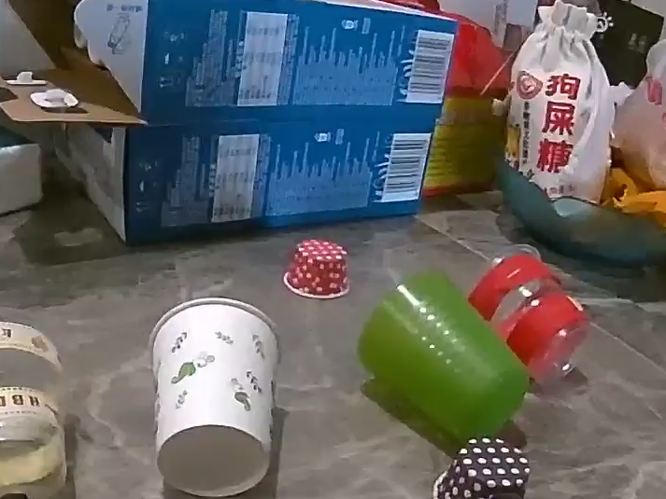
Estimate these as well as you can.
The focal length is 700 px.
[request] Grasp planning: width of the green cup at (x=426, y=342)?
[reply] It measures about 0.061 meters.
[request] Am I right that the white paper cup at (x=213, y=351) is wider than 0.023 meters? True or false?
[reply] true
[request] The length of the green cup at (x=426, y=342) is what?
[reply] close to 0.095 meters
